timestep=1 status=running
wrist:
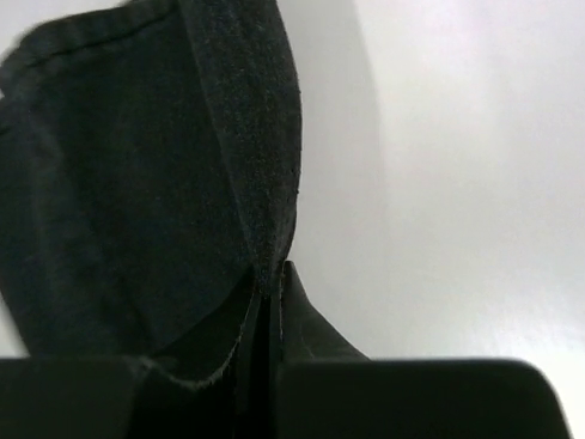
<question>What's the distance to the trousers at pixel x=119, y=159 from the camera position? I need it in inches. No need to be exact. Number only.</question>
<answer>9</answer>
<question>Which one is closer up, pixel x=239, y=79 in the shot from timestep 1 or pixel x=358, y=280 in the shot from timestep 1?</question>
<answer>pixel x=239, y=79 in the shot from timestep 1</answer>
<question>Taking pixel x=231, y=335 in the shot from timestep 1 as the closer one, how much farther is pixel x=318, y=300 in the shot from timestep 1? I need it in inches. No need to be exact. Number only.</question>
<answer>4</answer>
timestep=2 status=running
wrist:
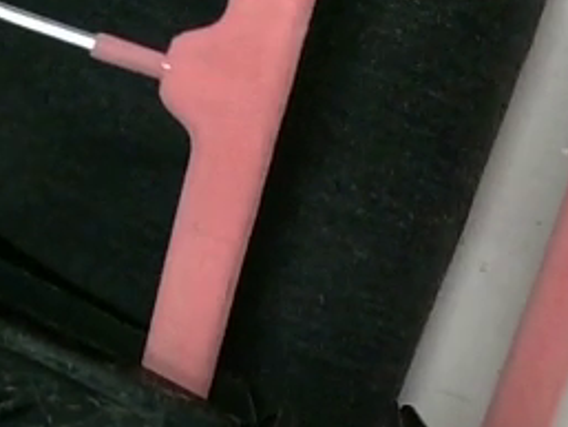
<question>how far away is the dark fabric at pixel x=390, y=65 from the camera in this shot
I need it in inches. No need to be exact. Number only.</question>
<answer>6</answer>
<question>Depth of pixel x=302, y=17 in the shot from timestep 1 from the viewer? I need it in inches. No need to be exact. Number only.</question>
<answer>9</answer>
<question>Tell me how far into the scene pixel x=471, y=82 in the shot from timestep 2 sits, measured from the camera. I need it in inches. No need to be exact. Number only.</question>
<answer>6</answer>
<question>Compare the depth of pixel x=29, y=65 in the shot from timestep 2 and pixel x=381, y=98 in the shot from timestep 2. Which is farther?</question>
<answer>pixel x=29, y=65 in the shot from timestep 2</answer>
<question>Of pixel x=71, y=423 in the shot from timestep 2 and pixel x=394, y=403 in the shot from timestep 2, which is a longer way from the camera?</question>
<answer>pixel x=394, y=403 in the shot from timestep 2</answer>
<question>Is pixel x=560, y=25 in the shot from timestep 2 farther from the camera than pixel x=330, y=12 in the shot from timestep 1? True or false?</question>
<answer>false</answer>
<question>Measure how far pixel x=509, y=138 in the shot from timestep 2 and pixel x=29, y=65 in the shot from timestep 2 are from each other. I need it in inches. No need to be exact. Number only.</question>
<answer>4</answer>
